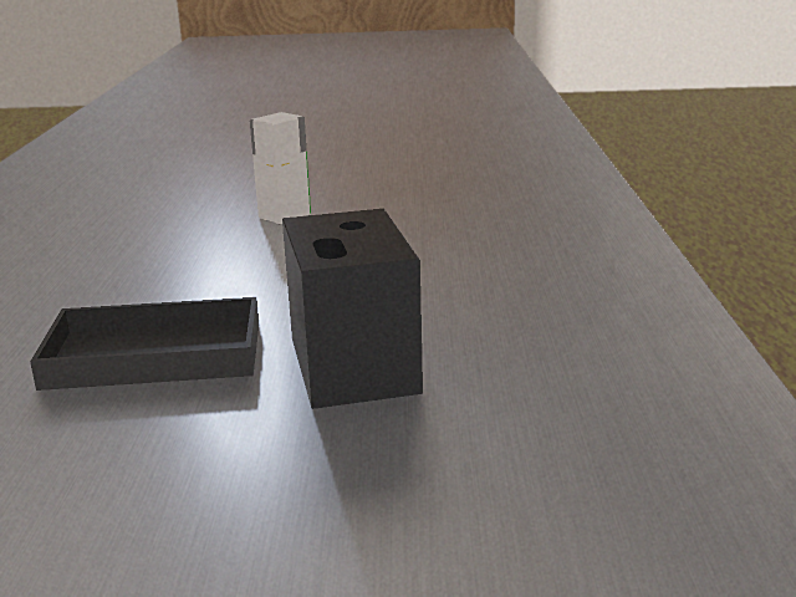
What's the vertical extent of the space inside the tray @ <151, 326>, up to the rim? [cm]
1.2
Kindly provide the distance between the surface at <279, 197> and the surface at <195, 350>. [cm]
21.3
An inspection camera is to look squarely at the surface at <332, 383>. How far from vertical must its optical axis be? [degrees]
90
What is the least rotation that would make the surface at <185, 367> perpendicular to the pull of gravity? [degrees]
90
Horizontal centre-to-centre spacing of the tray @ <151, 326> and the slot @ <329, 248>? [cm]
9.4
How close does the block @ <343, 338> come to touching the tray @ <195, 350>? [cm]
1.7
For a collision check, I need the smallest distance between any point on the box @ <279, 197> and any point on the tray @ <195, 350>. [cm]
15.3
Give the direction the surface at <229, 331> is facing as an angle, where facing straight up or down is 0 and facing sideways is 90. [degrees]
0
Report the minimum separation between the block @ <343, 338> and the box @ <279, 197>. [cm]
17.5
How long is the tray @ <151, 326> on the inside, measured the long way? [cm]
9.1
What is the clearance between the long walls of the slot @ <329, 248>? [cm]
1.2
